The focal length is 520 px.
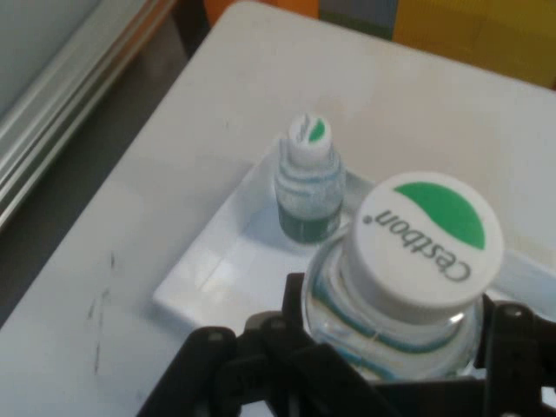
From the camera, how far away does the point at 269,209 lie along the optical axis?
0.573 m

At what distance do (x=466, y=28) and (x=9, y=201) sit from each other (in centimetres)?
73.0

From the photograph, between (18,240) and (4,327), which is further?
(18,240)

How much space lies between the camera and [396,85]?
0.641m

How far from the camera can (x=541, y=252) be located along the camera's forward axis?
0.536 meters

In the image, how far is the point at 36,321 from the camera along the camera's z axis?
53.7 cm

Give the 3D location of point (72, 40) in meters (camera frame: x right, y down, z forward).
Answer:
(-0.277, -0.226, 0.714)

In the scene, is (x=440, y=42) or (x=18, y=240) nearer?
(x=18, y=240)

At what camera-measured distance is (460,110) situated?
61.9cm

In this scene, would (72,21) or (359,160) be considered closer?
(359,160)

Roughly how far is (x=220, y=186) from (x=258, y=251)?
0.093m

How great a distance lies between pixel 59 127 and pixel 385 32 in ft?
3.665

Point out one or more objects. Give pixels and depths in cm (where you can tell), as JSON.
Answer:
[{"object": "leaning bottle", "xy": [307, 186], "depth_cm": 42.2}, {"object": "cap", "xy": [432, 235]}]

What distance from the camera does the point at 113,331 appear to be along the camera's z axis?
0.528m

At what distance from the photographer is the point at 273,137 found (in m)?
0.620

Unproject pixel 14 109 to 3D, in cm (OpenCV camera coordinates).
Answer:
(-32.6, -12.1, 65.6)

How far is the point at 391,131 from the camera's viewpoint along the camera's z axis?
61.2 centimetres

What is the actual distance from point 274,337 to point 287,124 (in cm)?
51.5
